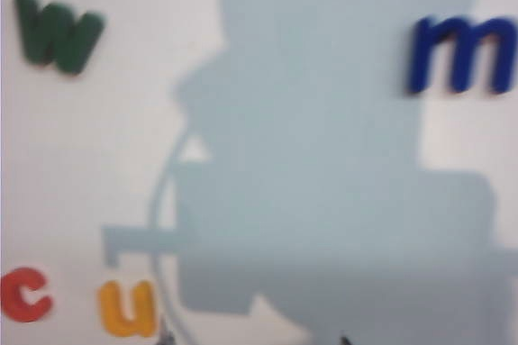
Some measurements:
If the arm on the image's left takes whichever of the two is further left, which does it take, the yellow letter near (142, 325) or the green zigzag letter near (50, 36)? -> The green zigzag letter
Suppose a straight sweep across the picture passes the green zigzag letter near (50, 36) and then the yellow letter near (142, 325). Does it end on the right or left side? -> Right
